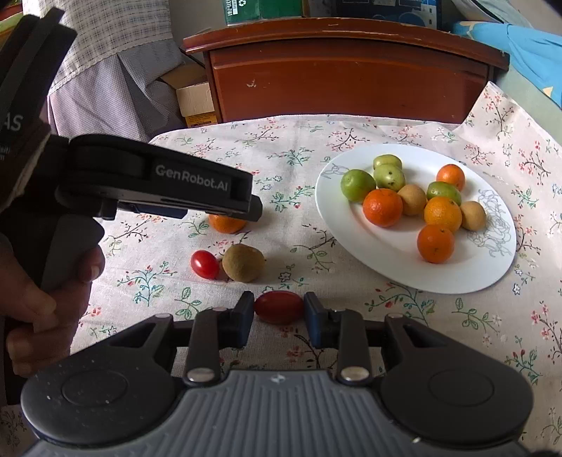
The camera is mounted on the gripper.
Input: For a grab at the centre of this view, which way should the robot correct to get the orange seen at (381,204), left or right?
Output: right
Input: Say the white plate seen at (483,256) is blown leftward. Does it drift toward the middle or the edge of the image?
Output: the middle
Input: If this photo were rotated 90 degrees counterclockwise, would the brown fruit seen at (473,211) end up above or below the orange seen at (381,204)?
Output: above
